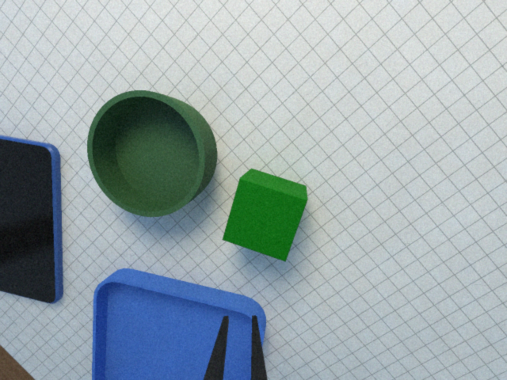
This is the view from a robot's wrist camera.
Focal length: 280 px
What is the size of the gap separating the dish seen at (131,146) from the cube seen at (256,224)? 0.025 m
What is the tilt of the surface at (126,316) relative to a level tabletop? 0°
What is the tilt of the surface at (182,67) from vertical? 90°
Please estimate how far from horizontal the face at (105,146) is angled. 89°
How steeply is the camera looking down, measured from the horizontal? 75°
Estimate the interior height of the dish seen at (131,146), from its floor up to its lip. 0.024 m
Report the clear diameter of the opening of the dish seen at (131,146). 0.075 m
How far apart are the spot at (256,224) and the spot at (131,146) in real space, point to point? 0.114 m
